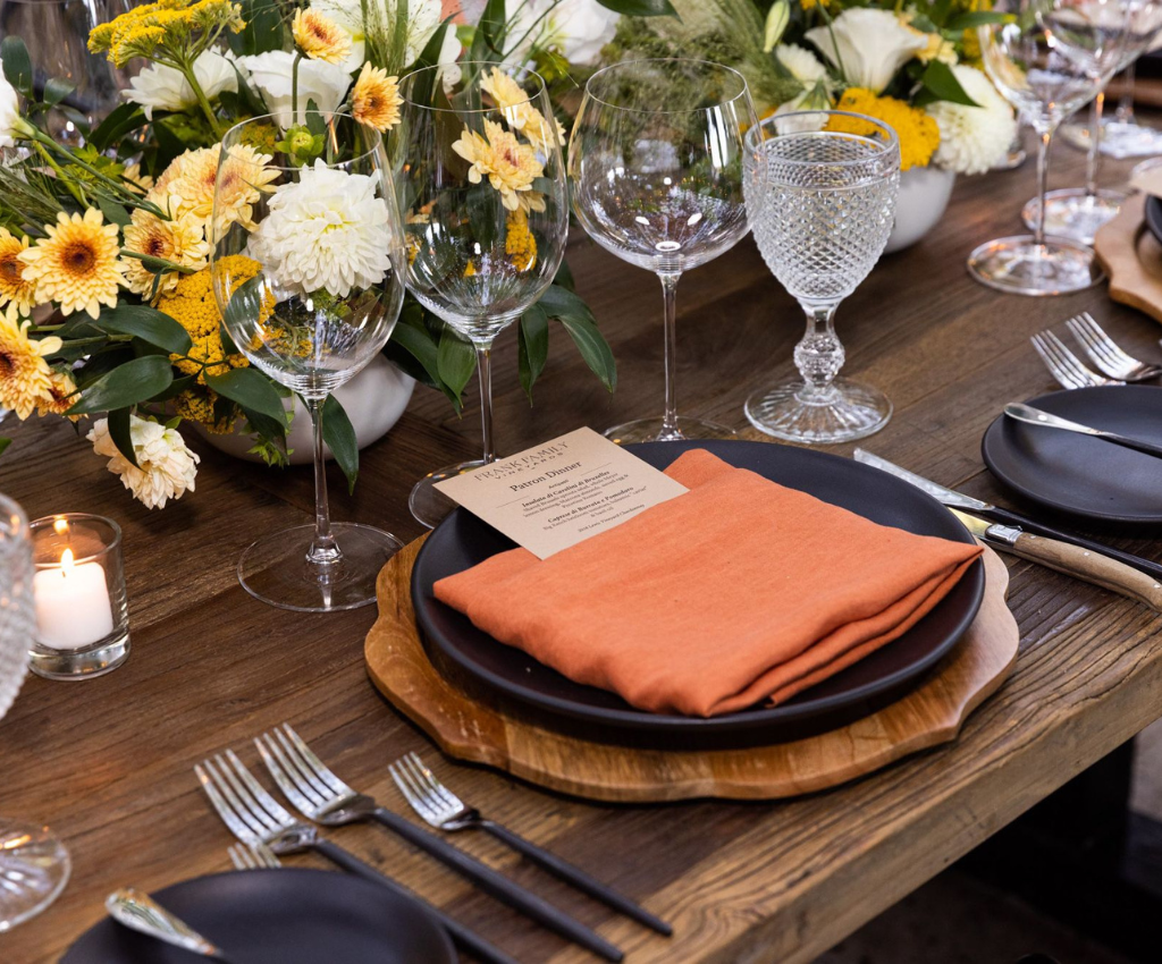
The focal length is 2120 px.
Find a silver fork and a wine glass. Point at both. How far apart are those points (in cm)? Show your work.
Silver fork: pixel (471, 818), depth ≈ 94.8 cm
Wine glass: pixel (308, 320), depth ≈ 107.8 cm
Gap across the image ≈ 25.0 cm
Depth gap = 107.8 - 94.8 = 13.0 cm
Distance = sqrt(gap across the image^2 + depth gap^2) = sqrt(25.0^2 + 13.0^2) = 28.2 cm
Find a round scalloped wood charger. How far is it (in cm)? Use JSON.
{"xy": [675, 764], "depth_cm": 96.2}
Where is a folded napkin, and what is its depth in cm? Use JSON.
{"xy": [714, 593], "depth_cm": 102.5}
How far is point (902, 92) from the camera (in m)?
1.534
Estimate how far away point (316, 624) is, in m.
1.110
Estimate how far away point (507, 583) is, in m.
1.029
